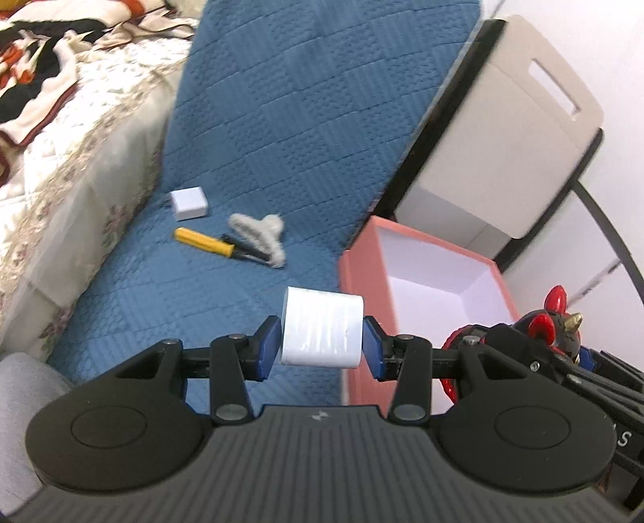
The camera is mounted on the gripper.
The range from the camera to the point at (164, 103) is 43.2 centimeters.
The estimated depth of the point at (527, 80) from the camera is 32.2 centimeters.
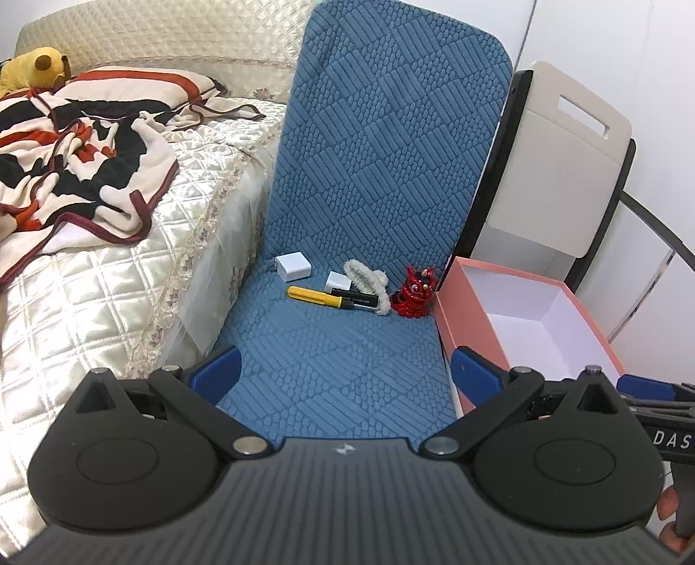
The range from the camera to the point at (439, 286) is 67.3 centimeters.
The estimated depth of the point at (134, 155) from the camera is 49.4 centimeters.
